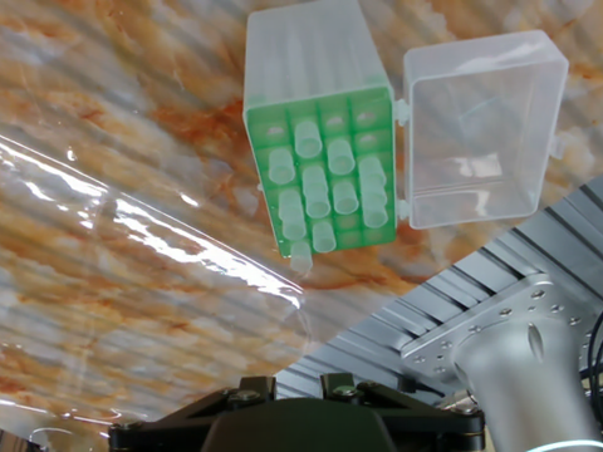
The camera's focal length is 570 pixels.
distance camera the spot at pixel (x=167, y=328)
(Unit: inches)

approx. 27.6 in

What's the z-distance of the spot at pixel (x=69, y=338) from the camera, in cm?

approx. 70.2 cm

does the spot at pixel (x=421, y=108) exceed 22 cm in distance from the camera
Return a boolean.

true

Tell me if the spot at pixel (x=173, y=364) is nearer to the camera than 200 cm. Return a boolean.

true

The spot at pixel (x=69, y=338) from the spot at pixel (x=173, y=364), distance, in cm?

approx. 13.9 cm

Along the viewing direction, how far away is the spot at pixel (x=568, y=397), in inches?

approx. 26.2 in

